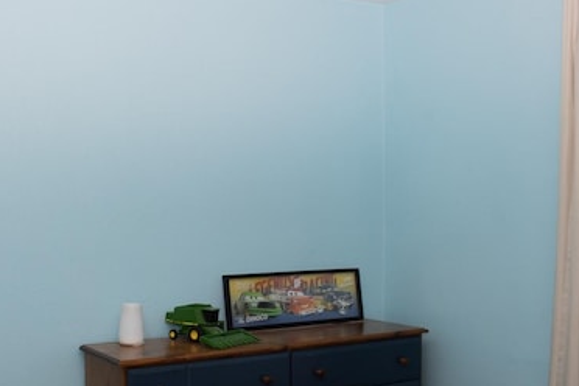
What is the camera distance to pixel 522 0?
360 centimetres

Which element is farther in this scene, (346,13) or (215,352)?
(346,13)

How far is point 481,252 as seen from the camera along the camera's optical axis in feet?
12.4

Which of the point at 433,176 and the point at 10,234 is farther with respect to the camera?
the point at 433,176

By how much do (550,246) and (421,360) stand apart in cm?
79

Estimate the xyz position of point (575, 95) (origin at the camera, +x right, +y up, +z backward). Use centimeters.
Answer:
(107, 36, -321)

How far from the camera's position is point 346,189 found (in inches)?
163

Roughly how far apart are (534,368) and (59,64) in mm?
2332

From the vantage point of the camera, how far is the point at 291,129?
13.1 feet

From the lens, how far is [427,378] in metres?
4.04

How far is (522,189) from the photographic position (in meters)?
3.59

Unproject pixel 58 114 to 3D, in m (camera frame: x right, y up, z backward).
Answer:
(-0.94, 0.32, -3.35)

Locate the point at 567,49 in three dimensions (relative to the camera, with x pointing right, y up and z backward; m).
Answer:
(1.05, 0.54, -3.25)

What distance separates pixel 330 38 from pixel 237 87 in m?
0.60

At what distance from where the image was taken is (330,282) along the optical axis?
4017mm

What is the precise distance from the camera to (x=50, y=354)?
3315 mm

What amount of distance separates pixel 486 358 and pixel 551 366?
1.62 feet

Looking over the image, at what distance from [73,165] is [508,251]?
1884mm

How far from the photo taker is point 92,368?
328 centimetres

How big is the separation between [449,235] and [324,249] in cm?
60
